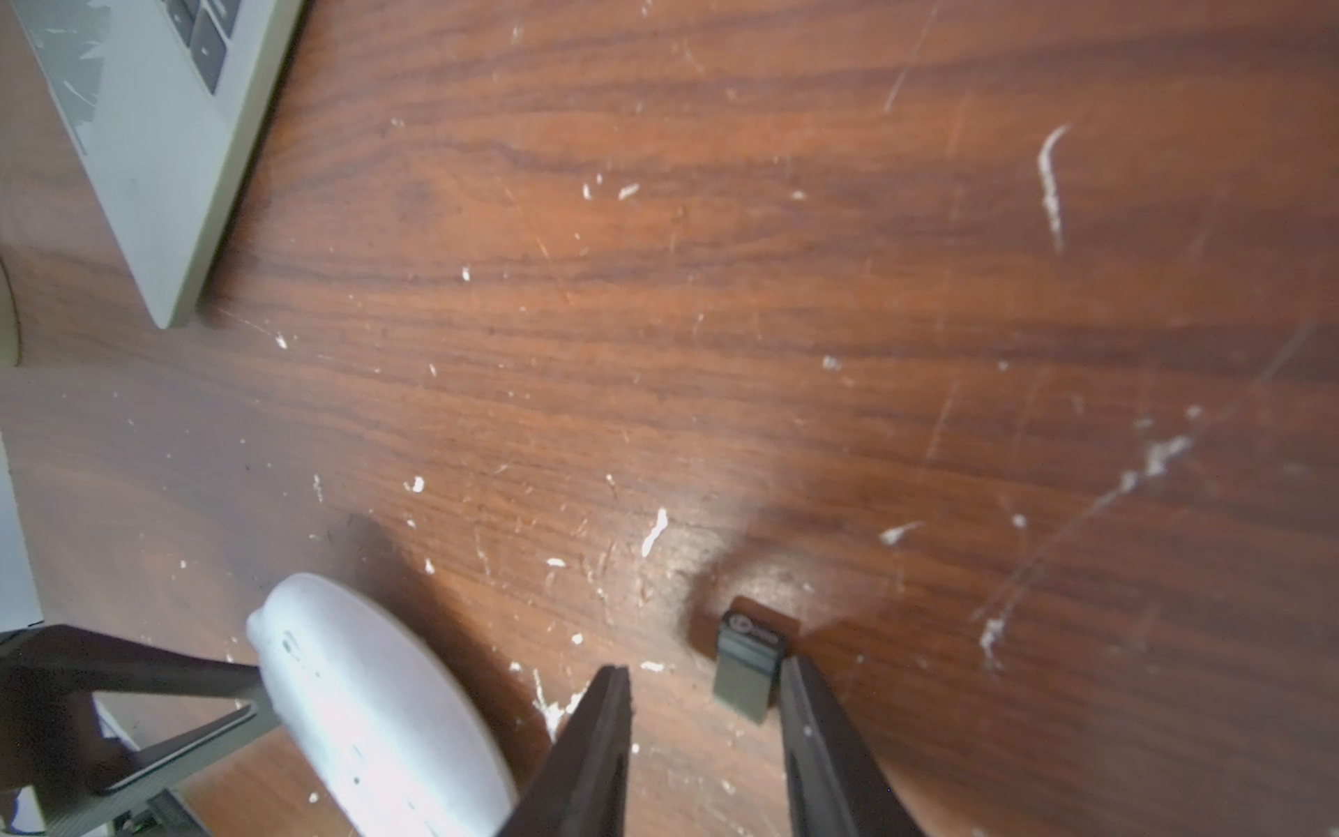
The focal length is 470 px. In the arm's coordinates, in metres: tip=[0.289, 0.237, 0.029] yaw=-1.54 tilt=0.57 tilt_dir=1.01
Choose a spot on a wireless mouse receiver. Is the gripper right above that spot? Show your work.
Wireless mouse receiver: at (750, 662)
Going straight down, the gripper lands at: (710, 660)
Error right in the image ≈ 0.010 m
Error up in the image ≈ 0.005 m
Image right, in the arm's axes = (cos(yaw), sin(yaw)) = (cos(-1.54), sin(-1.54)) = (0.031, -1.000)
Image up, in the arm's axes = (-sin(yaw), cos(yaw)) = (1.000, 0.031)
Move = error right · image right + error up · image up = 0.010 · (0.031, -1.000) + 0.005 · (1.000, 0.031) = (0.005, -0.010) m
Goal = tip + move = (0.289, 0.237) + (0.005, -0.010) = (0.294, 0.227) m
Length of the move = √(0.005² + (-0.010)²) = 0.011 m
Lined up (within 0.02 m)? 0.011 < 0.02, so yes
